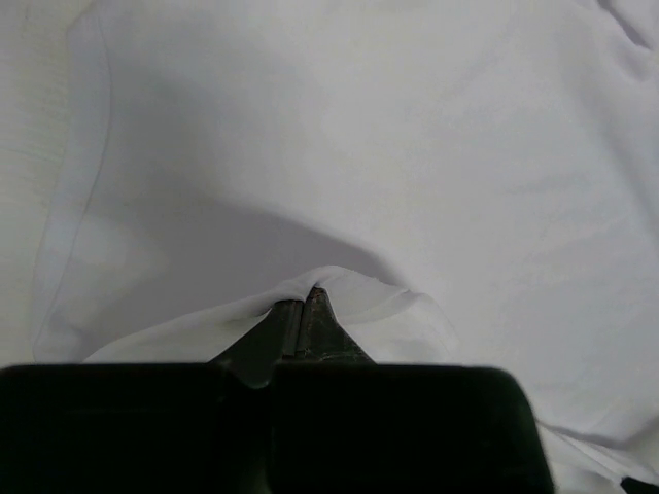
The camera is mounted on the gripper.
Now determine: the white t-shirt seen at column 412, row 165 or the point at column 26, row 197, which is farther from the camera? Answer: the white t-shirt seen at column 412, row 165
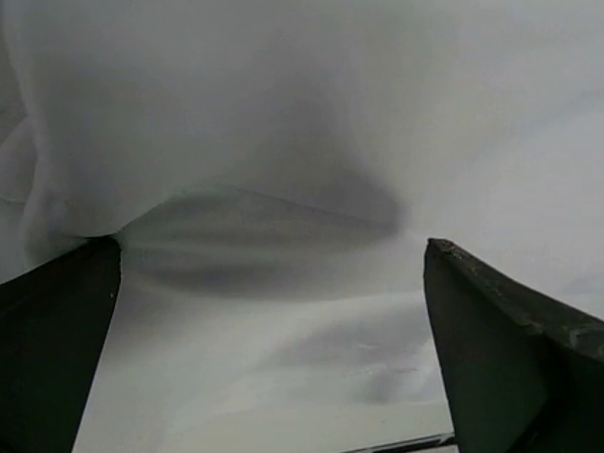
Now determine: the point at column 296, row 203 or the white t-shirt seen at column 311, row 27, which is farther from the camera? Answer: the point at column 296, row 203
